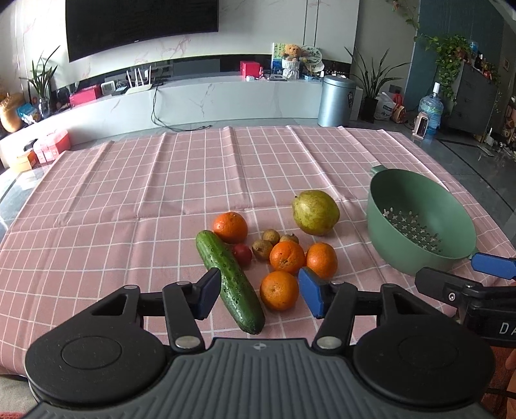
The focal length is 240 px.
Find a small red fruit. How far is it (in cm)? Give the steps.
Pixel: (242, 253)
Edges: (237, 244), (249, 264)
Size in pixels = √((249 − 237)² + (264 − 244)²) = 23 px
Actual size ≈ 3.0 cm
Depth = focal length × actual size / size in pixels = 240 × 3.0 / 23 = 31.3 cm
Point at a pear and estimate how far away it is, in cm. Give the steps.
Pixel: (316, 211)
Edges: (301, 192), (329, 231)
Size in pixels = √((329 − 301)² + (231 − 192)²) = 48 px
Actual size ≈ 6.8 cm
Depth = focal length × actual size / size in pixels = 240 × 6.8 / 48 = 34.0 cm
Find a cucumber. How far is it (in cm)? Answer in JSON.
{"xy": [241, 300], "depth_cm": 23.9}
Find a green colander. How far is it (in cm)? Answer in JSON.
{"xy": [418, 226], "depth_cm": 37.5}
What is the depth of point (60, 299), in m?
0.24
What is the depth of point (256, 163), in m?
0.50
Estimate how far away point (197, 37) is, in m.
1.42
